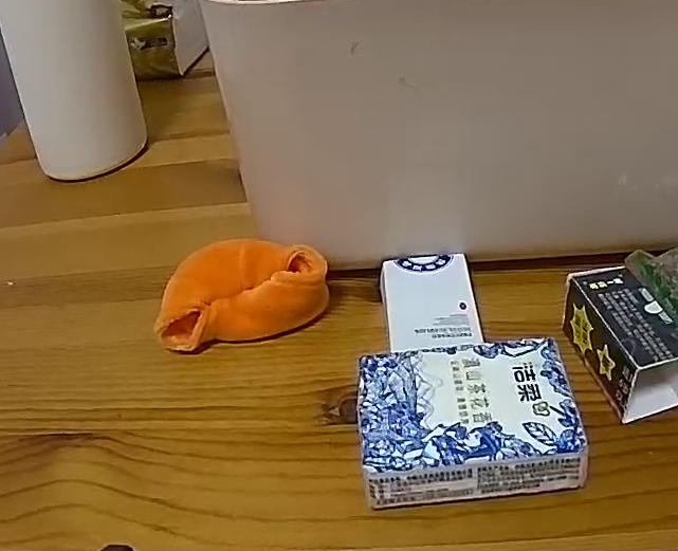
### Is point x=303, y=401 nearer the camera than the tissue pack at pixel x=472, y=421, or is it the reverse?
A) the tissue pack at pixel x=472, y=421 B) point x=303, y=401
A

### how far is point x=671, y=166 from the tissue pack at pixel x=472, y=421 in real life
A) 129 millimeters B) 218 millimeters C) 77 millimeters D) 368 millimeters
A

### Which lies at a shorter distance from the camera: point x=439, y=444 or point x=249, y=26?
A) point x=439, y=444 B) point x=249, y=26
A

